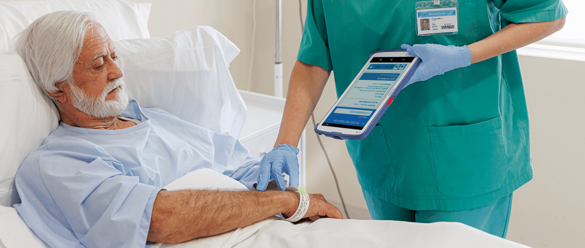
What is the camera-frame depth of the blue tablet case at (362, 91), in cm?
88.6
